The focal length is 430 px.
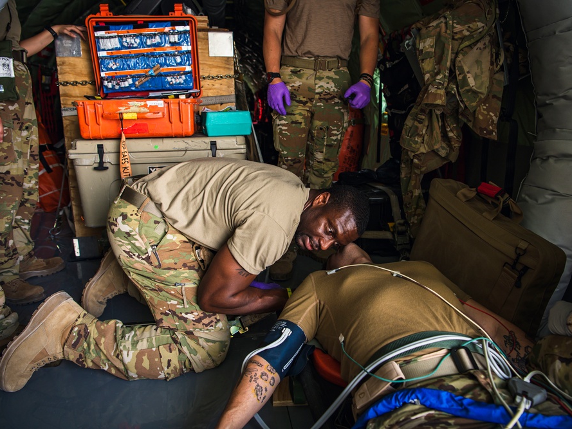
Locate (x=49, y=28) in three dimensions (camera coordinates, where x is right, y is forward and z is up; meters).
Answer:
(-1.52, 2.81, 1.19)

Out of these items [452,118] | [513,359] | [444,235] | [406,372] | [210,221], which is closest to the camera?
[406,372]

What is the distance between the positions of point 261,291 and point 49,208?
300 cm

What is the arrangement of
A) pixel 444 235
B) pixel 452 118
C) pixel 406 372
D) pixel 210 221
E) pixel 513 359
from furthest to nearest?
pixel 452 118 > pixel 444 235 > pixel 210 221 > pixel 513 359 > pixel 406 372

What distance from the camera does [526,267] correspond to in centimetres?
171

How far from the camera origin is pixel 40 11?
13.2 ft

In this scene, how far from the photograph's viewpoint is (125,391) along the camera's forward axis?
6.15ft

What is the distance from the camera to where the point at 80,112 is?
8.60ft

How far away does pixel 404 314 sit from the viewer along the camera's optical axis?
1.39m

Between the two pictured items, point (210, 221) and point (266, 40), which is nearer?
point (210, 221)

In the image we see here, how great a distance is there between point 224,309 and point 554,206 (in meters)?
1.58

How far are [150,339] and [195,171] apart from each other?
0.77 m

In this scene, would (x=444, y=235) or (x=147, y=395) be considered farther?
(x=444, y=235)

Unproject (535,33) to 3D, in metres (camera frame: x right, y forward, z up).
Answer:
(1.24, 2.10, 0.90)

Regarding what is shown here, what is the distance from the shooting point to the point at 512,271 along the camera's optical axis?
175 centimetres

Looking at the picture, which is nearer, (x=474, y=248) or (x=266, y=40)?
(x=474, y=248)

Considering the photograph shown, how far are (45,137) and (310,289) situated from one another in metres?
3.47

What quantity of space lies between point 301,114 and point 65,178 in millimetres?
2580

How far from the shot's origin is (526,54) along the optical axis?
2.47 m

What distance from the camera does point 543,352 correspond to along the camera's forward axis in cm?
132

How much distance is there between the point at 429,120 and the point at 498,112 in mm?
407

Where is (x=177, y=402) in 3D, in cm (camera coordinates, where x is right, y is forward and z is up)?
(-45, 181, -78)

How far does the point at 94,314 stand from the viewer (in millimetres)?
2373
